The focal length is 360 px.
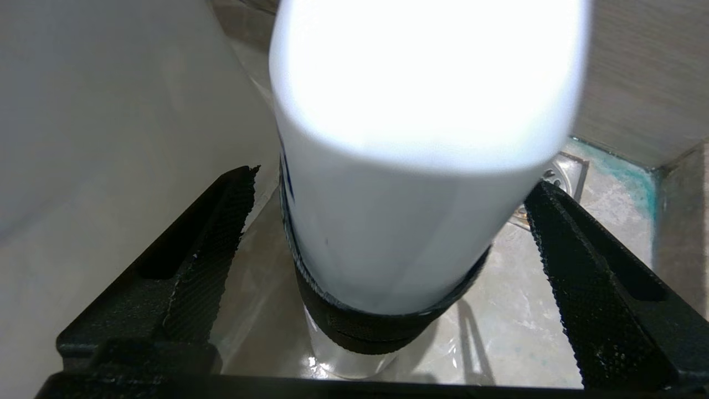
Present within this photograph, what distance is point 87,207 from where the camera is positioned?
0.174 m

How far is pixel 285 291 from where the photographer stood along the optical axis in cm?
28.7

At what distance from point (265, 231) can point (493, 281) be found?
201 millimetres

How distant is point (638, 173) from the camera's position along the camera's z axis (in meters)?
0.358

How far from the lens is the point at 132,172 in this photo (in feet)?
0.621

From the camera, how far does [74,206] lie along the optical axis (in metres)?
0.167

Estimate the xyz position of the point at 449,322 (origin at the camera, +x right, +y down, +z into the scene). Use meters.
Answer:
(0.075, 0.098, 0.283)

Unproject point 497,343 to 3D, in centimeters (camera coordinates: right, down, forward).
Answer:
(11.0, 11.1, 27.6)

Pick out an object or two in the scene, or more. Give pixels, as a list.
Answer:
- blurred white cylinder [410,167]

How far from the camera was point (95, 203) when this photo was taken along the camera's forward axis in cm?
17.6

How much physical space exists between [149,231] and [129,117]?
0.231 ft

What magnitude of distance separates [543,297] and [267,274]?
0.231 metres

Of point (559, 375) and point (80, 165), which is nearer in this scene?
point (80, 165)

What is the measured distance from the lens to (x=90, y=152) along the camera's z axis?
16.6 cm

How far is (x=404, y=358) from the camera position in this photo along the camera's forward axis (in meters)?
0.267

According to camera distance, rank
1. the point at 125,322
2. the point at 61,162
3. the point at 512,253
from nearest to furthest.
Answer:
1. the point at 125,322
2. the point at 61,162
3. the point at 512,253

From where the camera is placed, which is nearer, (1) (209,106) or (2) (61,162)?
(2) (61,162)

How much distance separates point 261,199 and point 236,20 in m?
0.261
